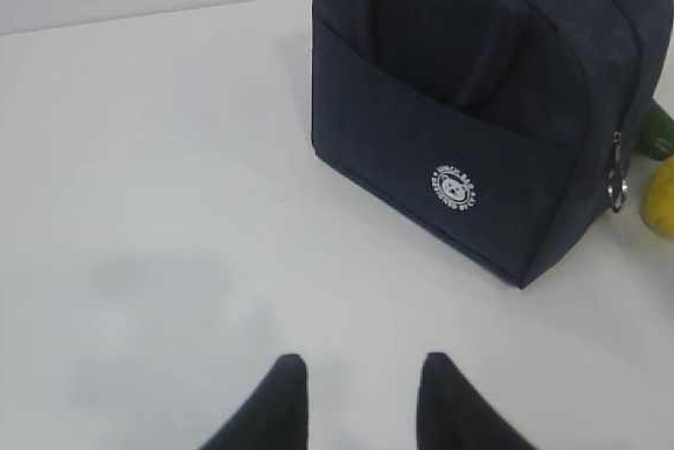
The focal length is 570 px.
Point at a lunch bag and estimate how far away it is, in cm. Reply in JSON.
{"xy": [479, 110], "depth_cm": 33.0}
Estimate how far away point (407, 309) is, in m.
0.397
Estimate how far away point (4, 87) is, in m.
0.555
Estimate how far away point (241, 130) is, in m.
0.509
